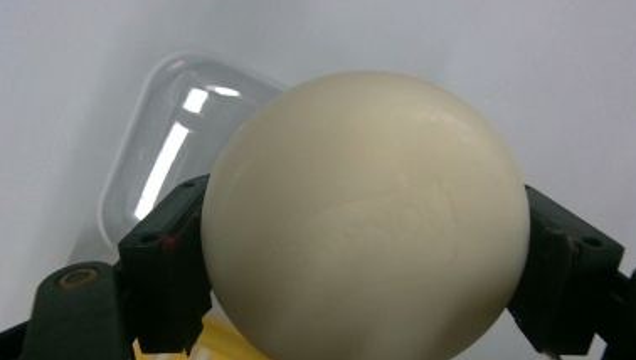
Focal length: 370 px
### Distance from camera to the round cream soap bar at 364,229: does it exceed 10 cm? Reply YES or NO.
NO

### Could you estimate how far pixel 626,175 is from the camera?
~16.5 cm

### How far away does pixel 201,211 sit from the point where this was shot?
~8.3 cm

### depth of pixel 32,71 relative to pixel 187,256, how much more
~9.4 cm

